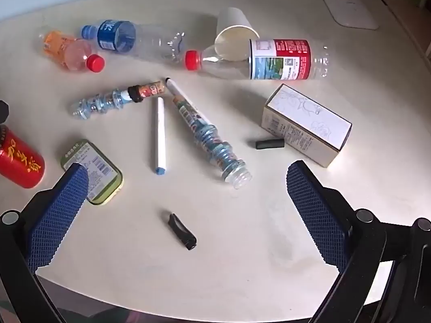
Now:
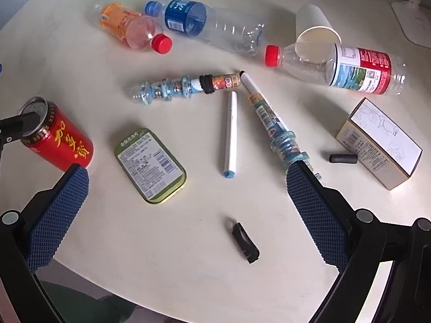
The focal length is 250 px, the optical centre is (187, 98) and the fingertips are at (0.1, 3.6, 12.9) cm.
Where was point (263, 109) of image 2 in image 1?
[185, 108]
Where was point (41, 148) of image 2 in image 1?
out of view
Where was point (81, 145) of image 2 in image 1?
[32, 161]
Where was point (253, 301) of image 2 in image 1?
[199, 286]
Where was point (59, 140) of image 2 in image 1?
[11, 156]
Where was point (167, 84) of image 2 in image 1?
[100, 98]
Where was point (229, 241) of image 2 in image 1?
[167, 231]
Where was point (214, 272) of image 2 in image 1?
[159, 262]
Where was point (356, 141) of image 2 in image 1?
[279, 126]
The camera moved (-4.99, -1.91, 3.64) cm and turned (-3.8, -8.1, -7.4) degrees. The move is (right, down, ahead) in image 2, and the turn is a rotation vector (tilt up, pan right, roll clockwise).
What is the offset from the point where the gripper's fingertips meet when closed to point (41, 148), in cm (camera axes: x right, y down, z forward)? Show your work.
Match in image 1: out of view, so can't triangulate
Depth by eye ≈ 24.7 cm
Right of the camera ≈ -16.8 cm
Down from the camera ≈ 5.8 cm
Offset = (right, down, depth) - fingertips = (-16.8, 5.8, 24.7) - (0.1, 3.6, 12.9) = (-16.9, 2.2, 11.8) cm
Would the fingertips close on that exact spot? no
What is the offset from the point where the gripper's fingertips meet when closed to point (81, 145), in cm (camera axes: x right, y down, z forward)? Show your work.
Match in image 1: (32, 161)
Lens distortion: too large to triangulate
Depth by eye ≈ 30.0 cm
Right of the camera ≈ -13.8 cm
Down from the camera ≈ 6.2 cm
Offset = (right, down, depth) - fingertips = (-13.8, 6.2, 30.0) - (0.1, 3.6, 12.9) = (-13.9, 2.6, 17.1) cm
Would the fingertips close on that exact spot? no
